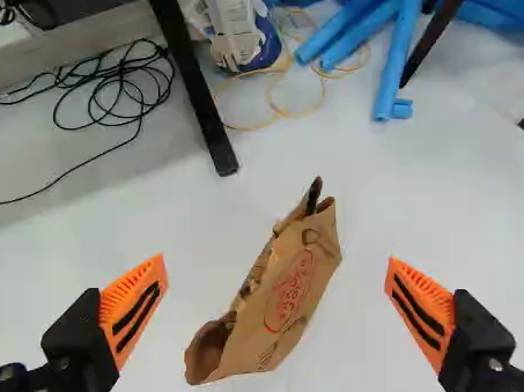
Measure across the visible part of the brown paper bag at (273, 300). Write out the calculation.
Real span ≈ 33.4 cm
Edge pixels: (216, 379), (335, 217)
Span in pixels = √((335 - 216)² + (379 - 217)²) = 201 px
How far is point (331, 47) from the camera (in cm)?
91.8
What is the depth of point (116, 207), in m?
0.815
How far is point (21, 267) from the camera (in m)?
0.761
